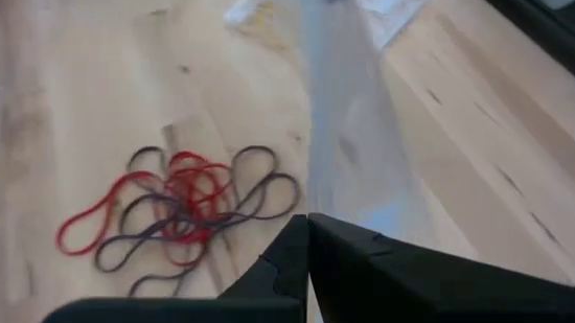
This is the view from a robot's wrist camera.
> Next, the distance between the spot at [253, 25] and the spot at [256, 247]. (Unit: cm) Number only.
23.2
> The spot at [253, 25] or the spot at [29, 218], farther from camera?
spot at [253, 25]
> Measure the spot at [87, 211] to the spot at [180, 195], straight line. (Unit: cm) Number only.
7.3
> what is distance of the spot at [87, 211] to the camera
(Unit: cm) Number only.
25.3
